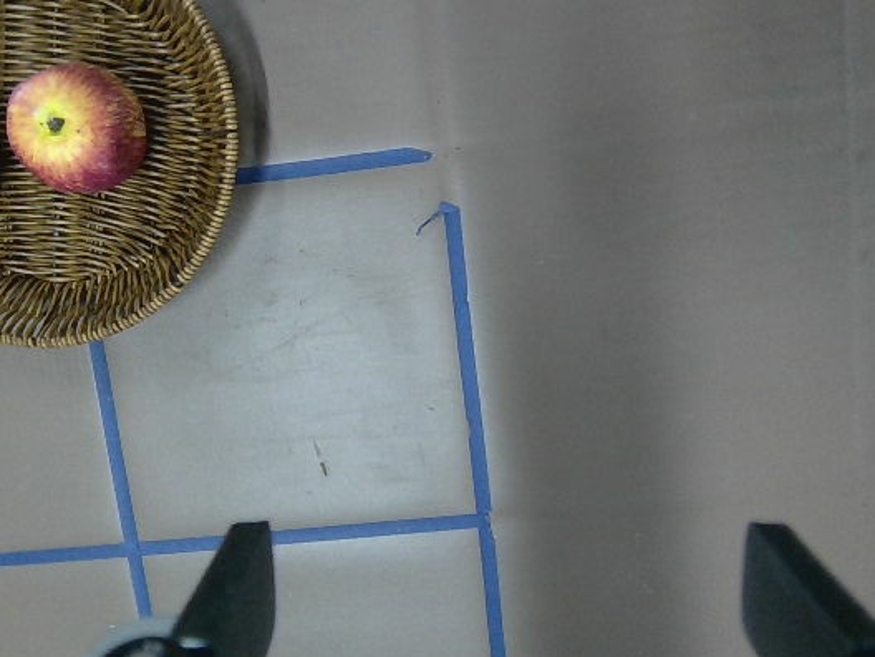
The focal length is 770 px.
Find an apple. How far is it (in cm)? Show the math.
Pixel: (72, 118)
Edges: (76, 62), (76, 191)
Size in the image = 191 - 62 = 129 px
Actual size ≈ 7.0 cm
Depth = focal length · actual size / size in the image = 770 · 7.0 / 129 = 41.8 cm
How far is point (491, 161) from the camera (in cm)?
46.1
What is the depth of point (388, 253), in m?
0.472
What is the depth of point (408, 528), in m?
0.496
